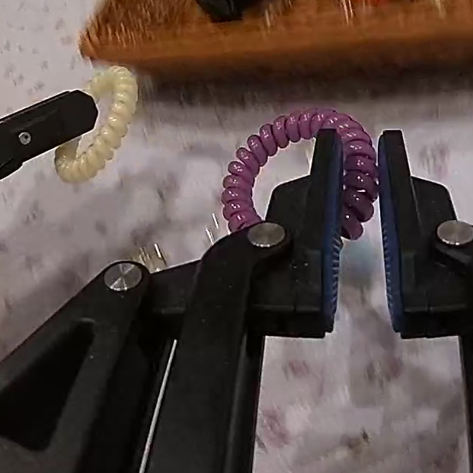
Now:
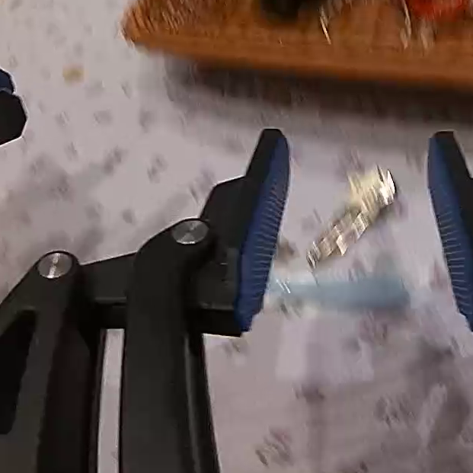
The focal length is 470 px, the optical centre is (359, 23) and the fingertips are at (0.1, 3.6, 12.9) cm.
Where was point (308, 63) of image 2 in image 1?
[253, 49]
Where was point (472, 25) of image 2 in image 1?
[406, 3]
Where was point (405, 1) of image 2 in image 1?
out of view
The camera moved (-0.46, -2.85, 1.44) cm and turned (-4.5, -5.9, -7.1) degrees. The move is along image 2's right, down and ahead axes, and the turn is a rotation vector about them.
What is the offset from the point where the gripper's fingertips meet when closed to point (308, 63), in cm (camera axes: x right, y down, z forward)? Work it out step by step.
In image 1: (253, 49)
Lens distortion: small
With the camera's turn undone = (253, 49) rotated by (4.5, 5.9, 7.1) degrees = (303, 2)
Parallax in y = 2 − 63 = -61 px
Pixels from centre = 2 − 23 = -21 px
Depth = (focal length × move down − pixels from centre × move ahead) / parallax = (470 × (-2.85) − (-21) × 1.44) / (-61) = (-1339.5 − (-30.24)) / (-61) = -1309.26 / (-61) = 21.5 cm
Right of the camera = (x − centre x) × depth / focal length = (308 − 359) × 21.5 / 470 = -2.3 cm
Down from the camera = (y − centre y) × depth / focal length = (63 − 23) × 21.5 / 470 = 1.8 cm
Offset = (right, down, depth) − fingertips = (-2.3, 1.8, 21.5) − (0.1, 3.6, 12.9) = (-2.4, -1.8, 8.6) cm
Would the fingertips close on that exact spot? no
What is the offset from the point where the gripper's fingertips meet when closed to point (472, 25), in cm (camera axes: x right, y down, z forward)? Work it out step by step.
In image 1: (406, 3)
Lens distortion: small
With the camera's turn undone = (406, 3) rotated by (4.5, 5.9, 7.1) degrees = (460, -26)
Parallax in y = -26 − 25 = -51 px
Pixels from centre = -26 − 23 = -49 px
Depth = (focal length × move down − pixels from centre × move ahead) / parallax = (470 × (-2.85) − (-49) × 1.44) / (-51) = (-1339.5 − (-70.56)) / (-51) = -1268.94 / (-51) = 24.9 cm
Right of the camera = (x − centre x) × depth / focal length = (472 − 359) × 24.9 / 470 = 6.0 cm
Down from the camera = (y − centre y) × depth / focal length = (25 − 23) × 24.9 / 470 = 0.1 cm
Offset = (right, down, depth) − fingertips = (6.0, 0.1, 24.9) − (0.1, 3.6, 12.9) = (5.9, -3.5, 12.0) cm
Would the fingertips close on that exact spot? no
